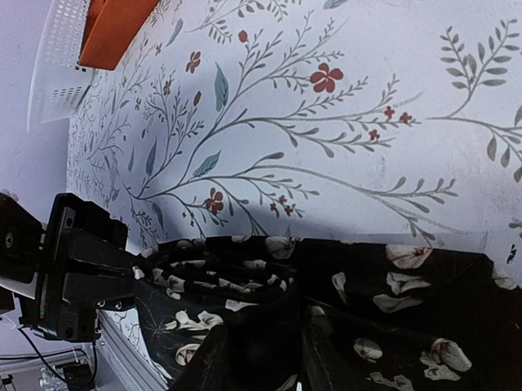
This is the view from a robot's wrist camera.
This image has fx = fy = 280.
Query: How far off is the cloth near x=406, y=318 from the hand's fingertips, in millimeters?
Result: 51mm.
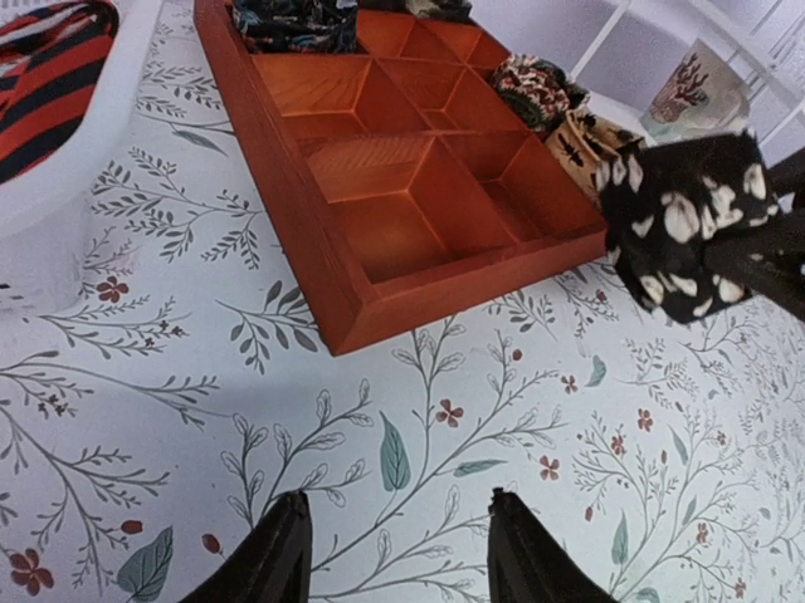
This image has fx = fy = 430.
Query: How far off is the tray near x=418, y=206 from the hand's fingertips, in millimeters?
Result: 194mm.
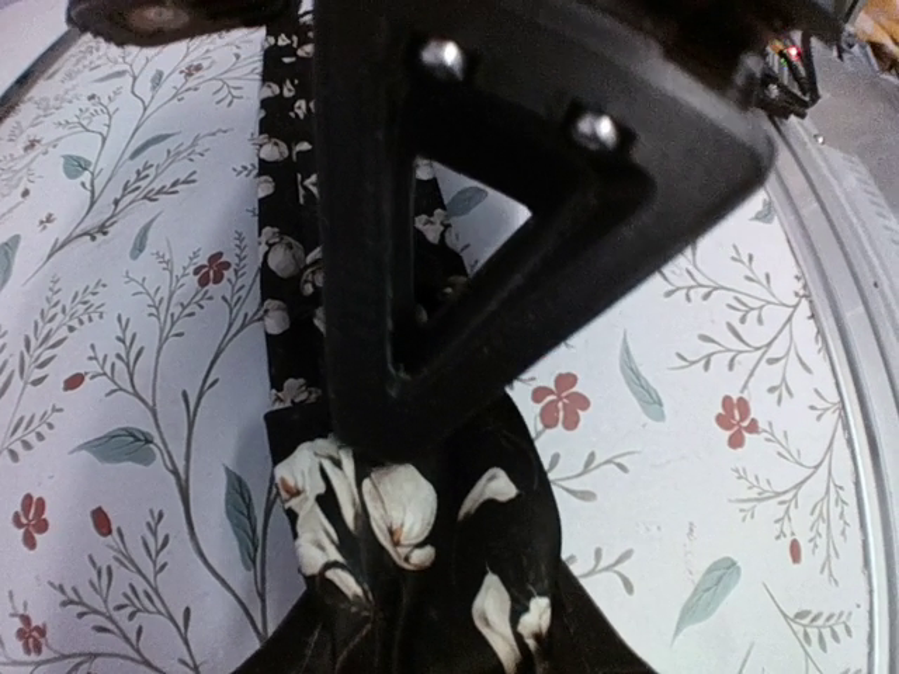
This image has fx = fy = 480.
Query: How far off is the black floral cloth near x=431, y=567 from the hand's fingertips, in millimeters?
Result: 19mm.
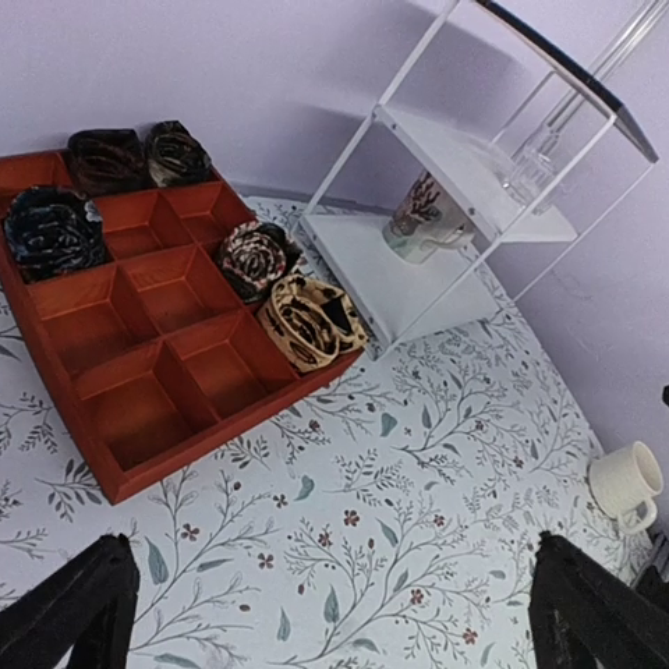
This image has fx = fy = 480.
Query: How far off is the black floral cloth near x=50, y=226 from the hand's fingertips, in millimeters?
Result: 355mm.
